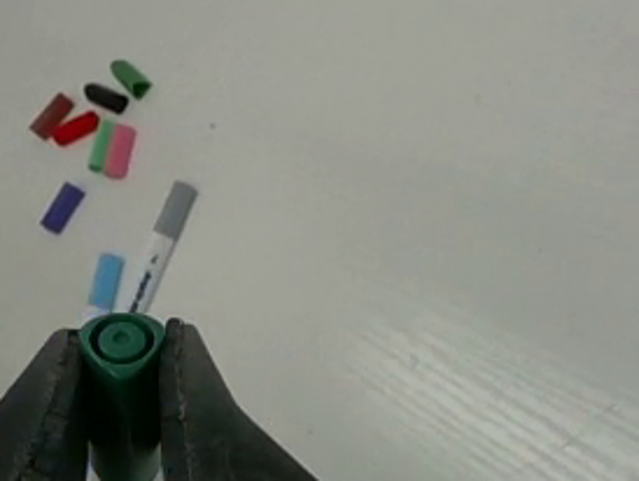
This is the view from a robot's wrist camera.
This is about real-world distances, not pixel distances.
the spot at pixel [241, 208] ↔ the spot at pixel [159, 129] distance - 8.5 cm
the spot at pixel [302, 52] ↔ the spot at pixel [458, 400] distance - 20.2 cm
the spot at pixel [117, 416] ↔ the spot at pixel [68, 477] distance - 3.0 cm
